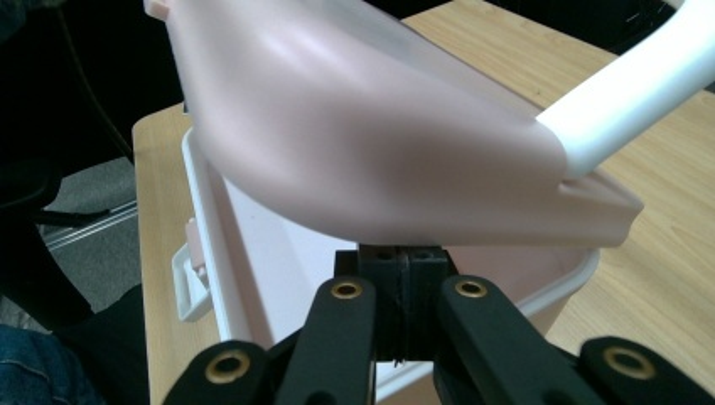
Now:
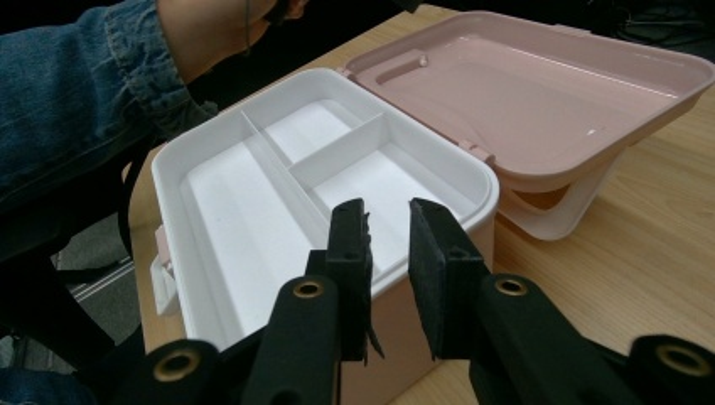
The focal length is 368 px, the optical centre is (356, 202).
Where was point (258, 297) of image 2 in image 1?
[297, 320]
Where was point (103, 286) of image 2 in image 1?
[91, 232]
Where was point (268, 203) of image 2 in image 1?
hidden
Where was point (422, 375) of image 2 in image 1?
out of view
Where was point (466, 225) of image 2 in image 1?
[557, 290]
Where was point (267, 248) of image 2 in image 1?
[307, 262]
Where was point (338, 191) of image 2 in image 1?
hidden
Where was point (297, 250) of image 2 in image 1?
hidden
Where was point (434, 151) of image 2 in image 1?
hidden
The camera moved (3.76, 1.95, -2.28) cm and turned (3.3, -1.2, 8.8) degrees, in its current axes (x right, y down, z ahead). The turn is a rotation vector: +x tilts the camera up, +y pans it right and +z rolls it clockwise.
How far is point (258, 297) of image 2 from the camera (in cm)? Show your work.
In image 1: (297, 320)
Lens distortion: small
With the camera's turn undone = (297, 320) rotated by (-3.3, 1.2, -8.8) degrees = (324, 351)
Parallax in x = 324 − 258 = 66 px
Pixels from centre = 324 − 356 = -32 px
Depth = (focal length × move right − pixels from centre × move ahead) ÷ parallax = (368 × 3.76 − (-32) × (-2.28)) ÷ 66 = (1383.68 − 72.96) ÷ 66 = 1310.72 ÷ 66 = 19.9 cm
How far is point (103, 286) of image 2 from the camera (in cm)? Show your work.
In image 1: (91, 232)
Lens distortion: small
With the camera's turn undone = (91, 232) rotated by (-3.3, 1.2, -8.8) degrees = (109, 292)
Parallax in x = 109 − 103 = 6 px, too small to triangulate
Estimated depth ≈ 134.0 cm
